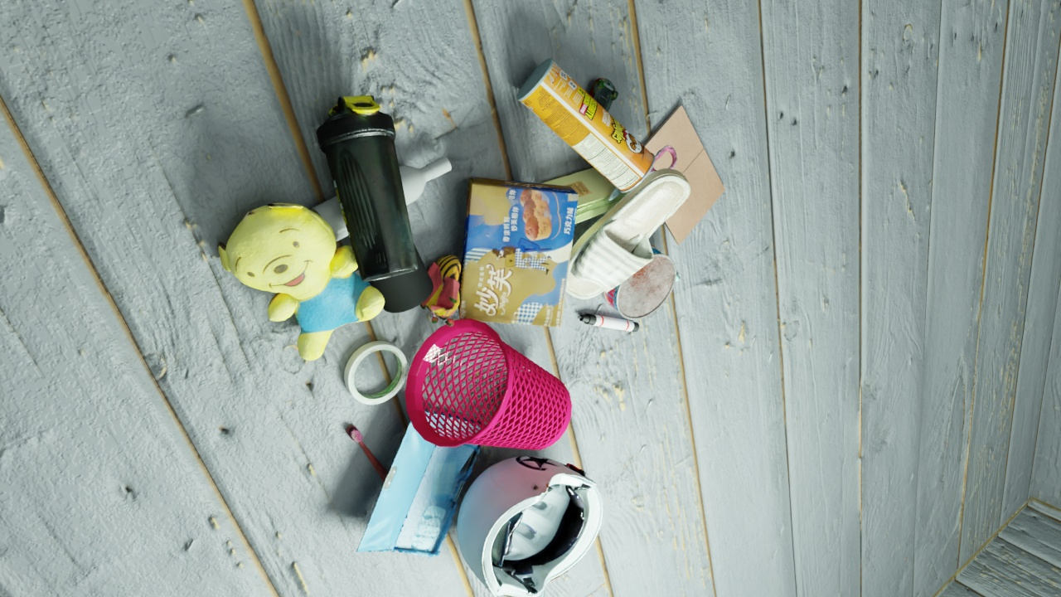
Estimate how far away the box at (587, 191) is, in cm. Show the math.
Edges: (542, 183), (621, 194)
True span ≈ 12.7 cm
Span in pixels = sqrt((621 - 542)^2 + (194 - 183)^2) = 80 px
Focal length ≈ 760 px
Depth = focal length * true span / span in pixels = 760 * 12.7 / 80 = 120.7 cm
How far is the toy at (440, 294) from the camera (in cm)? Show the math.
Edges: (449, 254), (437, 321)
True span ≈ 9.7 cm
Span in pixels = sqrt((449 - 437)^2 + (321 - 254)^2) = 68 px
Depth = focal length * true span / span in pixels = 760 * 9.7 / 68 = 108.4 cm
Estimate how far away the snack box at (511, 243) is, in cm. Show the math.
Edges: (521, 182), (507, 323)
True span ≈ 20.9 cm
Span in pixels = sqrt((521 - 507)^2 + (323 - 182)^2) = 142 px
Depth = focal length * true span / span in pixels = 760 * 20.9 / 142 = 111.9 cm
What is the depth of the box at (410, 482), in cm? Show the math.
Edges: (411, 424), (361, 552)
True span ≈ 21.5 cm
Span in pixels = sqrt((411 - 361)^2 + (552 - 424)^2) = 137 px
Depth = focal length * true span / span in pixels = 760 * 21.5 / 137 = 119.3 cm
